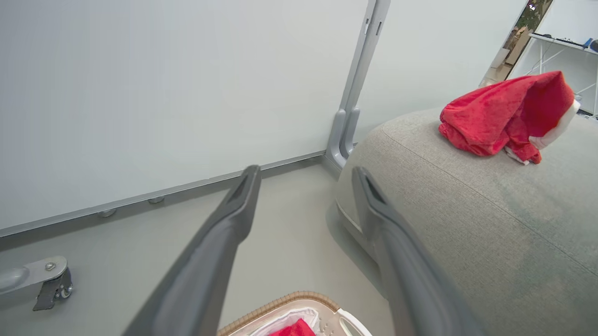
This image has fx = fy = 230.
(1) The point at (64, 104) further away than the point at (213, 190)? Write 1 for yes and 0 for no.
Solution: 0
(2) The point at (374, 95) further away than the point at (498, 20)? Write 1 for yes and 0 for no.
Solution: 0
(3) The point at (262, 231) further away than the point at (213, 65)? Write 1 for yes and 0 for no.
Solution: 1
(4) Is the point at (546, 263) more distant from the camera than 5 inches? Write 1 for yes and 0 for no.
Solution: 1
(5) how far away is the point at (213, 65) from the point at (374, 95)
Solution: 22.3 inches
